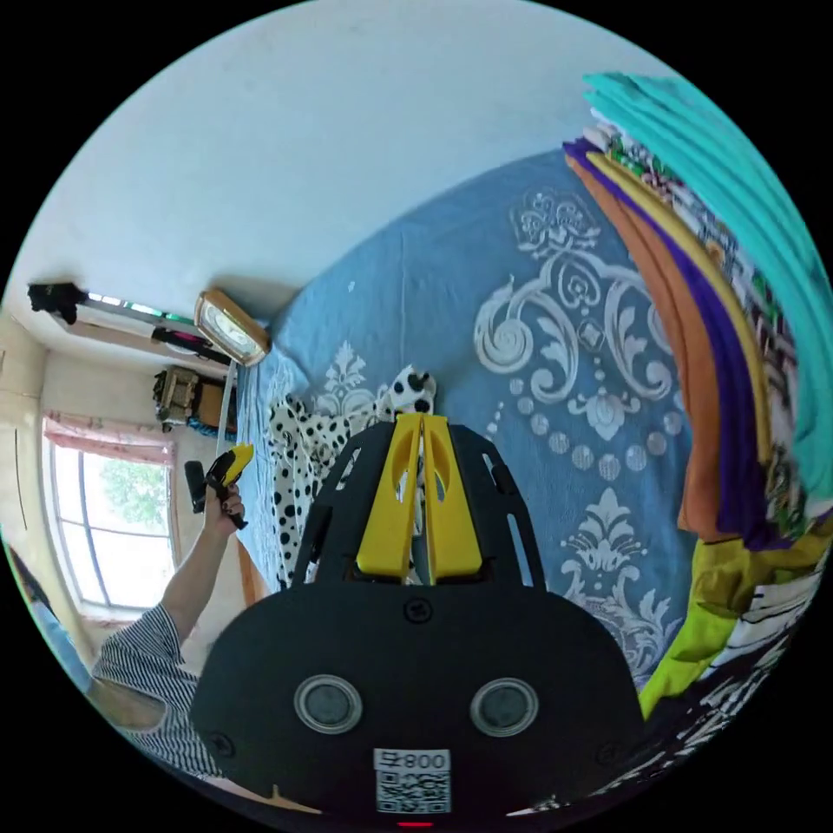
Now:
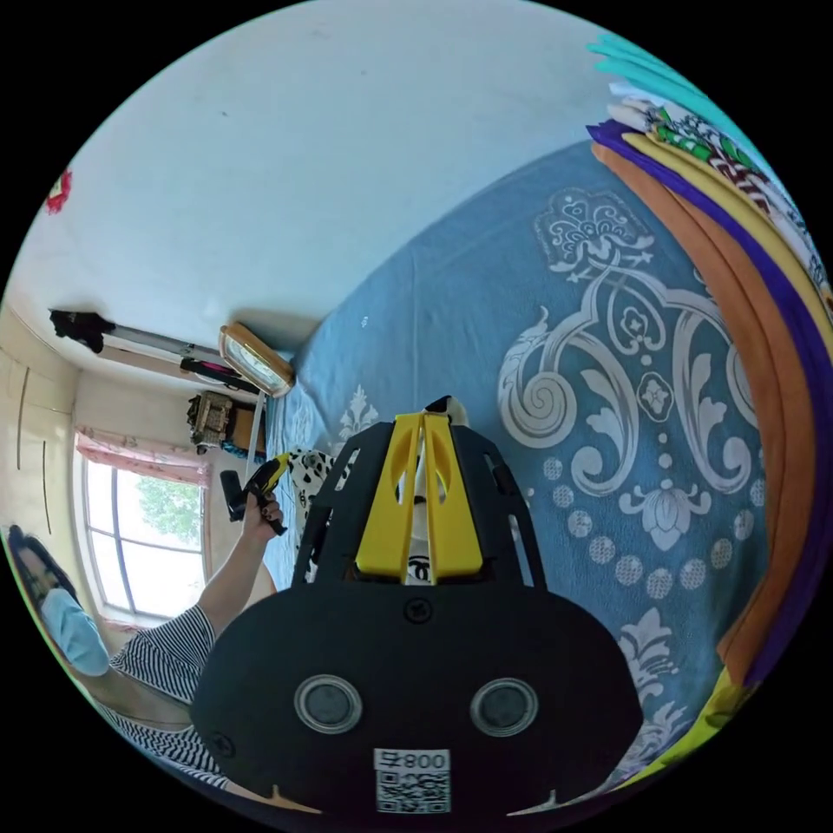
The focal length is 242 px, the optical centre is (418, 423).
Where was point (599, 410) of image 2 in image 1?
[549, 344]
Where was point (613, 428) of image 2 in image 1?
[560, 355]
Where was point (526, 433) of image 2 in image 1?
[495, 363]
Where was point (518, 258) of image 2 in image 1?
[494, 238]
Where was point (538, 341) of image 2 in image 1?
[505, 298]
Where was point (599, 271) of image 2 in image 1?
[555, 251]
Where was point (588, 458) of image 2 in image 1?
[542, 376]
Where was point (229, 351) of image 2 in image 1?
[204, 320]
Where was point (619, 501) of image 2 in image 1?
[567, 405]
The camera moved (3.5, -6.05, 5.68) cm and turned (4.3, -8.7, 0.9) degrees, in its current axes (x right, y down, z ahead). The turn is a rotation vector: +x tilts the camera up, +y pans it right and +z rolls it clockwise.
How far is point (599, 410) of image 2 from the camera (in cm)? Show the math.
Same point in image 1: (549, 344)
Lens distortion: too large to triangulate
Depth by eye ~ 15.6 cm
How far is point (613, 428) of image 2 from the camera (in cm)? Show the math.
Same point in image 1: (560, 355)
Lens distortion: too large to triangulate
Depth by eye ~ 14.6 cm
